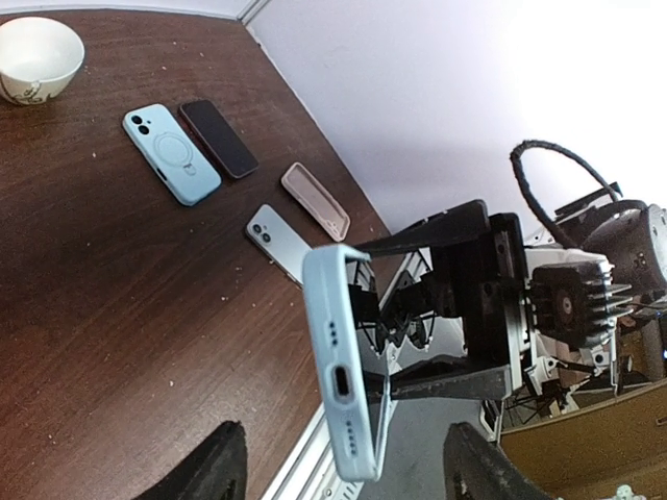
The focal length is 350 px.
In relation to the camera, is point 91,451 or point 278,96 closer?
point 91,451

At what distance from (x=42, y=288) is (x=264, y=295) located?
269 millimetres

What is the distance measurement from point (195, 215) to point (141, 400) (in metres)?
0.23

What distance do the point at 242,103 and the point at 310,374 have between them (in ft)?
1.54

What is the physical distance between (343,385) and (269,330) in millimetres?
355

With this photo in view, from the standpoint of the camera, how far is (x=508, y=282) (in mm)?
193

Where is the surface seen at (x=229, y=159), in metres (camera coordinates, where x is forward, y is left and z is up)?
(0.477, 0.164, 0.146)

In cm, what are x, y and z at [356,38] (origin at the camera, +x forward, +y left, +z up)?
(68.1, -3.1, 49.9)

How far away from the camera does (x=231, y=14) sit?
2.221 ft

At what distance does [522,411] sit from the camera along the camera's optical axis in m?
3.37

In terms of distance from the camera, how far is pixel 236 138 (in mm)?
506

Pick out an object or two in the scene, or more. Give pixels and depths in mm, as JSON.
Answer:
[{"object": "black phone", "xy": [217, 139], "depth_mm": 474}, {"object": "light blue cased phone", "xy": [171, 154], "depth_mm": 395}]

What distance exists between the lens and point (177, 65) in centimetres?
47.6

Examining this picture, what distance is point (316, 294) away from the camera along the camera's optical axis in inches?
3.59

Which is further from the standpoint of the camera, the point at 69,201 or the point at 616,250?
the point at 69,201

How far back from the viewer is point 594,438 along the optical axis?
207.2 centimetres

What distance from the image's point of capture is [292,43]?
2.422ft

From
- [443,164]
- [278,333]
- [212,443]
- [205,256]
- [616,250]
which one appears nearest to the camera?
[212,443]
